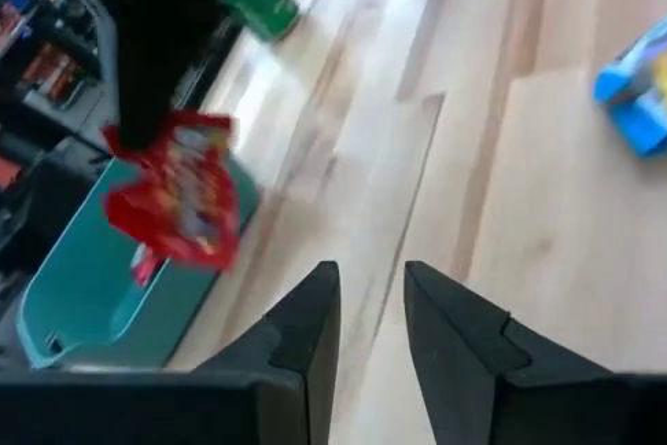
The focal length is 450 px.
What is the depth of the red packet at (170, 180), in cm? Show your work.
Physical size ~ 6.4 cm
Opposite edges: (169, 118), (172, 259)
Size in pixels = sqrt((172 - 169)**2 + (259 - 118)**2) = 141 px
Depth = focal length * physical size / size in pixels = 450 * 6.4 / 141 = 20.4 cm
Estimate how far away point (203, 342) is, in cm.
32.5
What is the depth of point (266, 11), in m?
0.48
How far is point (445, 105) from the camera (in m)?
0.29
